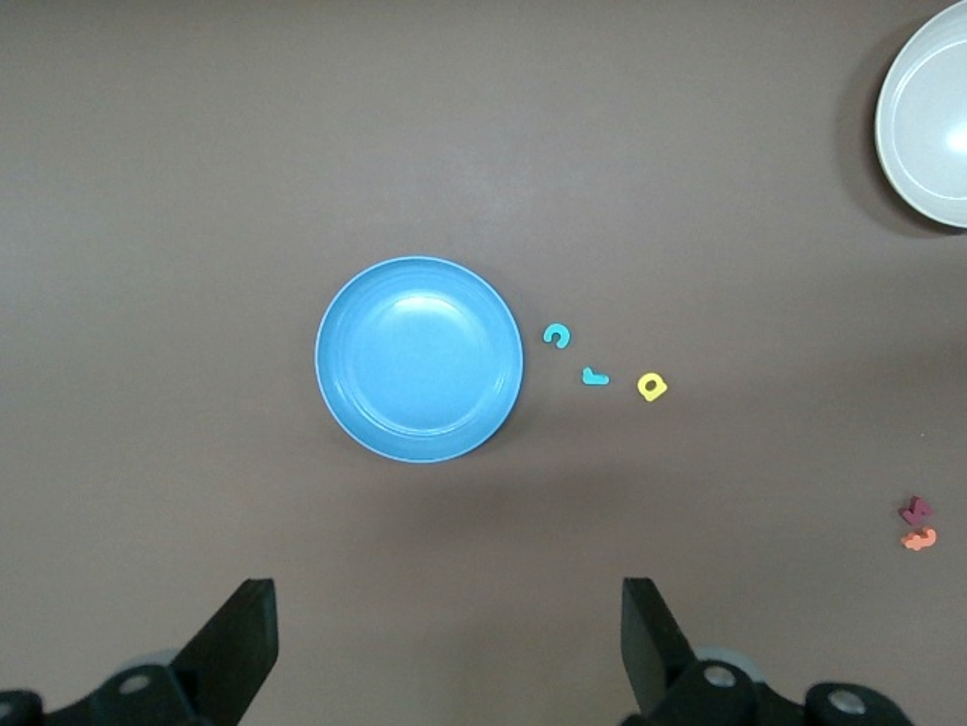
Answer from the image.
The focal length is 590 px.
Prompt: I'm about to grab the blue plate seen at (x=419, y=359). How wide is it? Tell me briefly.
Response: The estimated width of the blue plate seen at (x=419, y=359) is 7.9 in.

